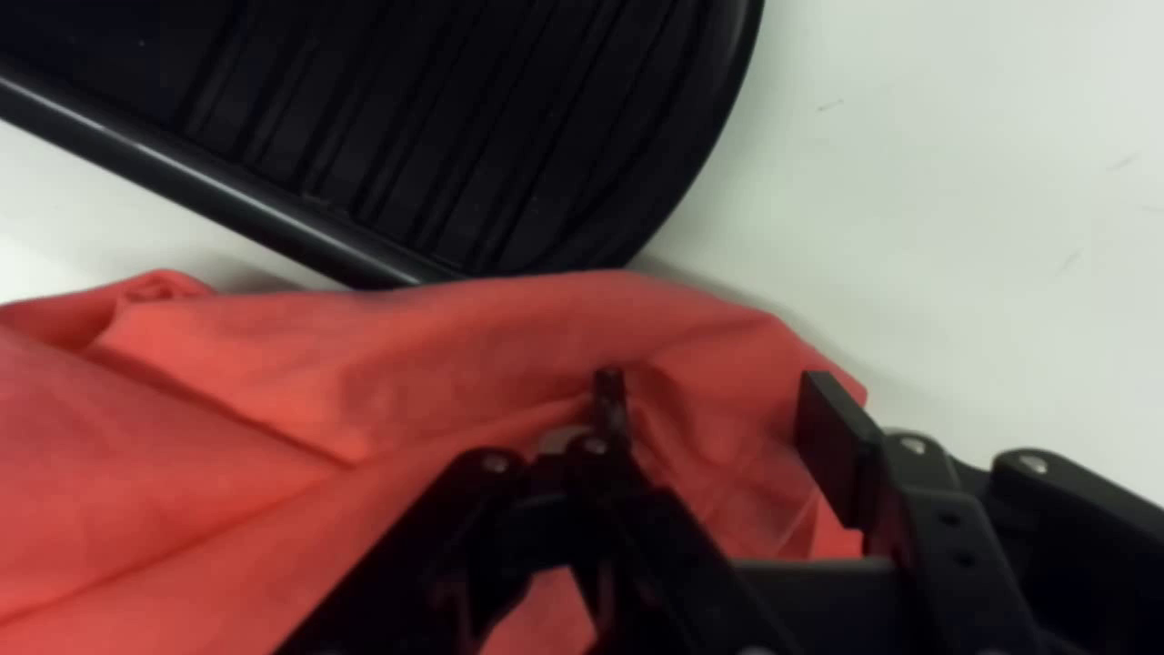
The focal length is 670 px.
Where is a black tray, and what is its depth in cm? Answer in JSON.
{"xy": [426, 139], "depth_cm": 18.6}
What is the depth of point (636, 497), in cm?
10.2
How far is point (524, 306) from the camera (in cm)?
14.5
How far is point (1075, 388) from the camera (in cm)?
20.1
